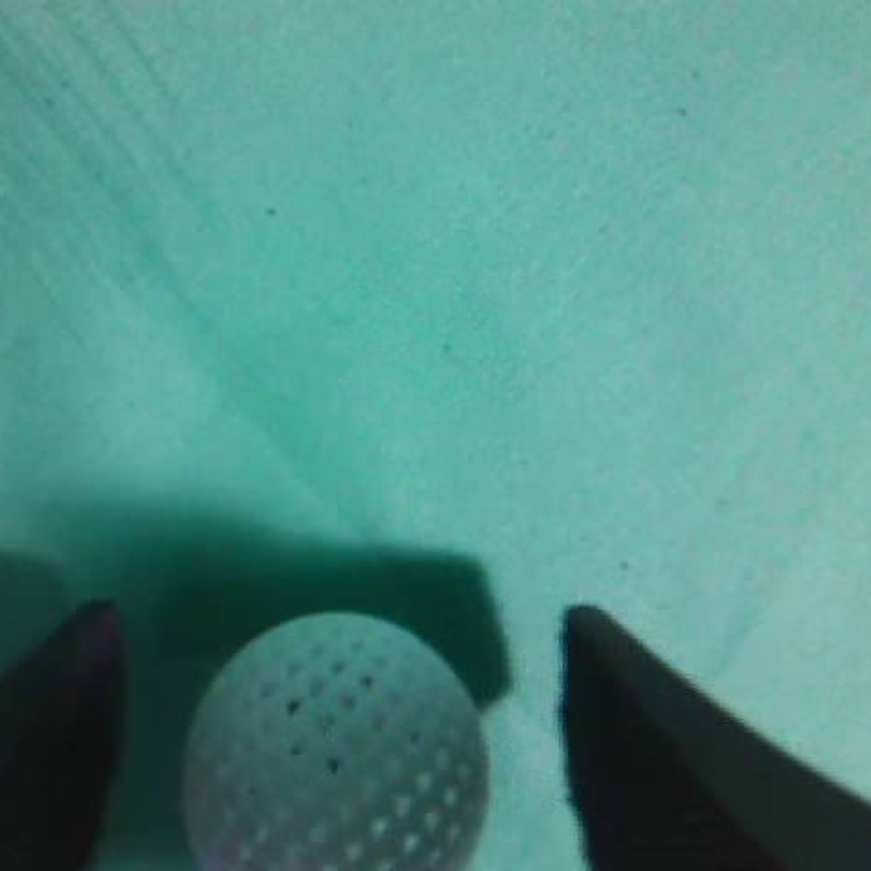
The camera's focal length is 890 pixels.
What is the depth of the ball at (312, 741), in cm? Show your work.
Real span ≈ 4.2 cm
Edge pixels: (187, 741), (483, 741)
Apparent span = 483 - 187 = 296 px
Depth = focal length × real span / apparent span = 890 × 4.2 / 296 = 12.6 cm
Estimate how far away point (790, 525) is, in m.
0.151
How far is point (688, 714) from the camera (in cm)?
8.8
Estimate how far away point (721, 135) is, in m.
0.151
